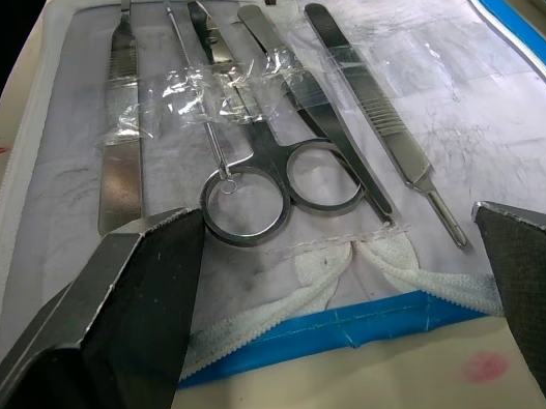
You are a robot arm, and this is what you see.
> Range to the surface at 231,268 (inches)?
3.8 in or so.
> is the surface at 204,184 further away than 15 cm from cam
No
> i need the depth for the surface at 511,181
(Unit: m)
Somewhere near 0.103 m.
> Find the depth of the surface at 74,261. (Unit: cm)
Roughly 9.8 cm.
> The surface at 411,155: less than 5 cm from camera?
No
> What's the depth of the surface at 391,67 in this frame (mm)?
133 mm.
